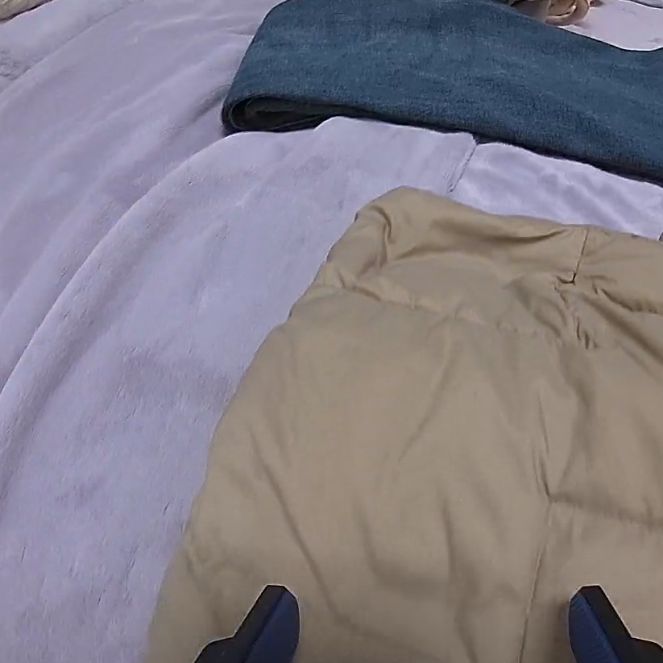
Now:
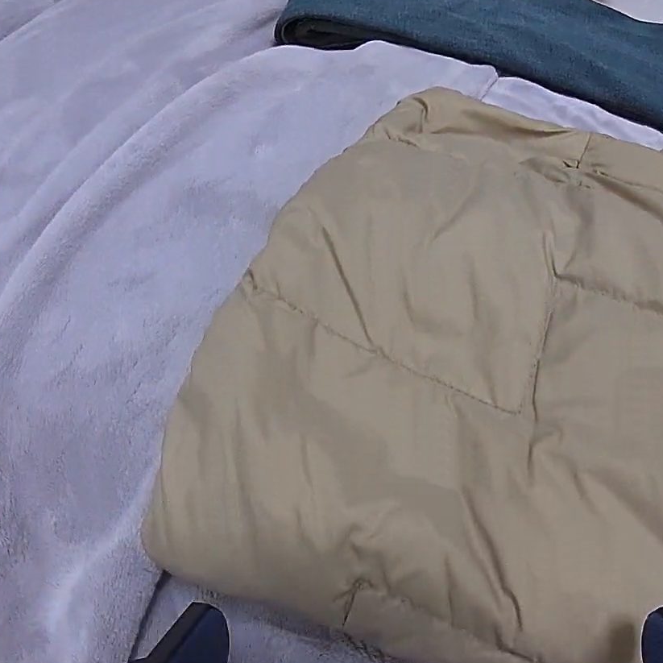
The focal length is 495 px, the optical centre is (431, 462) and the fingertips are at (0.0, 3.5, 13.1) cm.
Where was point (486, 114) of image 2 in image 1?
[460, 222]
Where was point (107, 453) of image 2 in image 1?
out of view
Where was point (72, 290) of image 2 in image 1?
[23, 506]
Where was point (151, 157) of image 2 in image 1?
[83, 322]
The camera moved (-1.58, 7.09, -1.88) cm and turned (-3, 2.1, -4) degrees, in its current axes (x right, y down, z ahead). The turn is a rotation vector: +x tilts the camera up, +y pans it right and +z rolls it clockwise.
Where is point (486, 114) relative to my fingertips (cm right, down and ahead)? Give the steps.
In image 1: (460, 222)
Lens distortion: too large to triangulate
Depth by eye ≈ 22.3 cm
Right of the camera ≈ 3.0 cm
Down from the camera ≈ -19.2 cm
Offset = (right, down, depth) − fingertips = (3.0, -19.2, 22.3) − (0.0, 3.5, 13.1) = (3.0, -22.7, 9.2) cm
Between the fingers? no
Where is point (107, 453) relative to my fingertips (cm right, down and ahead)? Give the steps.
In image 1: out of view, so can't triangulate
Depth by eye ≈ 14.9 cm
Right of the camera ≈ -11.5 cm
Down from the camera ≈ -0.3 cm
Offset = (right, down, depth) − fingertips = (-11.5, -0.3, 14.9) − (0.0, 3.5, 13.1) = (-11.5, -3.8, 1.8) cm
Between the fingers? no
